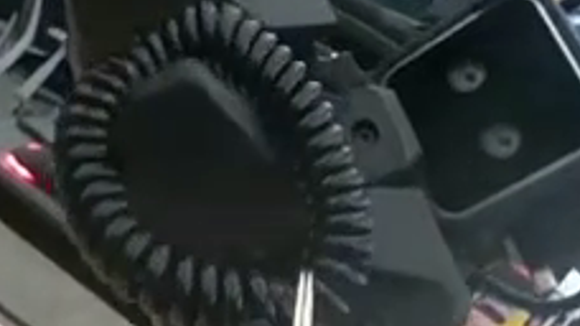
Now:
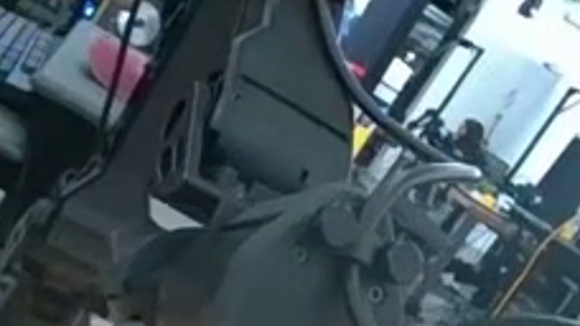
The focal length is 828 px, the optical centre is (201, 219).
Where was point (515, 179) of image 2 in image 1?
out of view
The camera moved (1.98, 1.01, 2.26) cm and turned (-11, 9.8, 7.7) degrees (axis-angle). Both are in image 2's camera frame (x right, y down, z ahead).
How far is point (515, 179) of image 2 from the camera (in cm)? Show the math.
Match in image 1: out of view, so can't triangulate
Depth ≈ 522.0 cm
